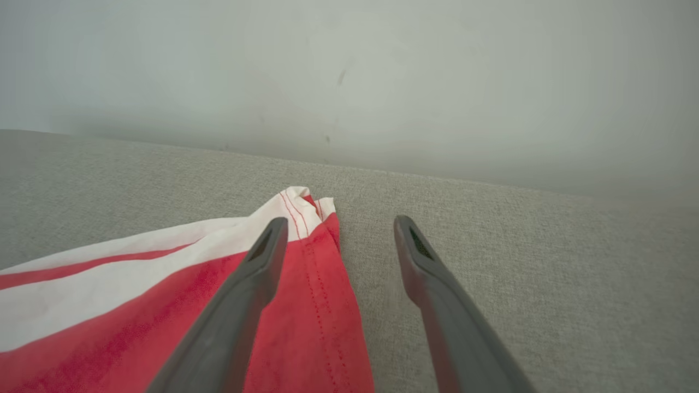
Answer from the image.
> I need the depth offset of pixel x=480, y=148 relative to pixel x=400, y=68, please.
50 millimetres
> Locate the hem with one point. Don't guess: give "absent" if it isn't shown.
x=311, y=306
